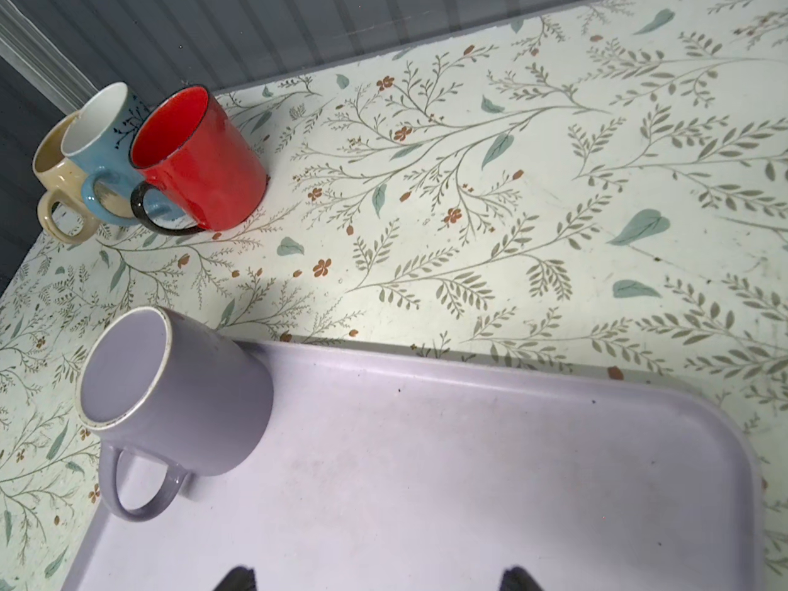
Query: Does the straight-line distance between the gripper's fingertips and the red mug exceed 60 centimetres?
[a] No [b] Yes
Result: [a] No
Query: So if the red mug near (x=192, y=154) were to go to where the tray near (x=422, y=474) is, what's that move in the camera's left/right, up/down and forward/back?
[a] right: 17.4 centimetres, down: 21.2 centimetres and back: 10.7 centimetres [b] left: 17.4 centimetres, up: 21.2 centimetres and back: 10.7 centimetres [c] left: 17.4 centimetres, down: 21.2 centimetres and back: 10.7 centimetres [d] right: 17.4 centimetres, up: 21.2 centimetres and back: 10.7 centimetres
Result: [a] right: 17.4 centimetres, down: 21.2 centimetres and back: 10.7 centimetres
